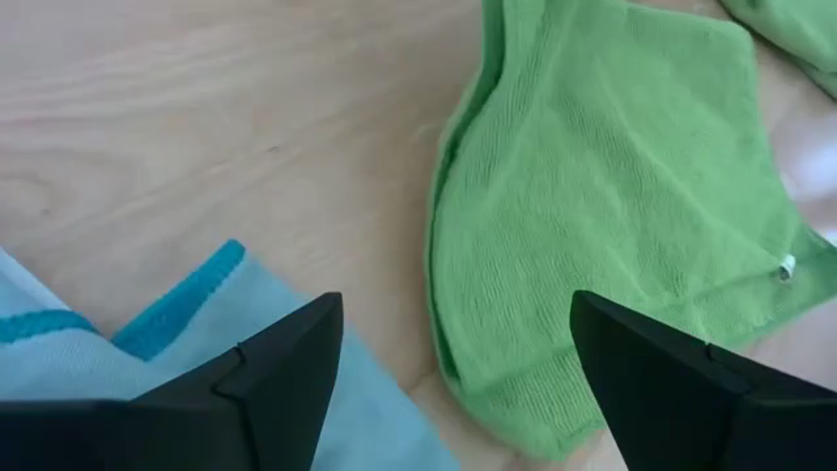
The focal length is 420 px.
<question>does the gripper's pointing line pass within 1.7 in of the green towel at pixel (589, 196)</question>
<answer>No.</answer>
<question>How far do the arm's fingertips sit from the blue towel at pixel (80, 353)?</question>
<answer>Around 8.8 cm.</answer>
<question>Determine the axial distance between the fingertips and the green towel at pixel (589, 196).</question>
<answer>Around 9.7 cm.</answer>
